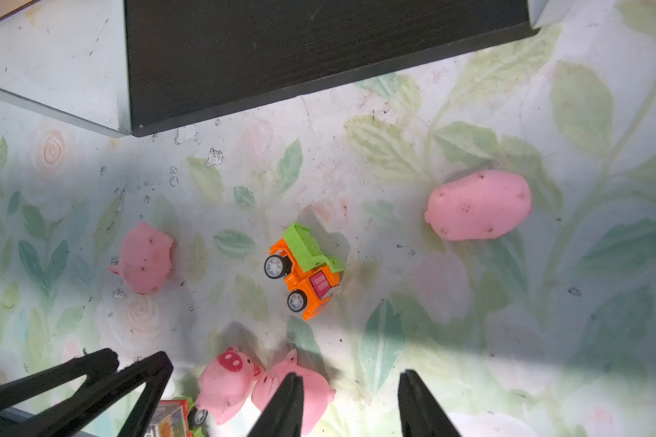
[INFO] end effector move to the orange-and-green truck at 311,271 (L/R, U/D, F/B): 1.9 centimeters left; 0.4 centimeters up; 6.2 centimeters forward
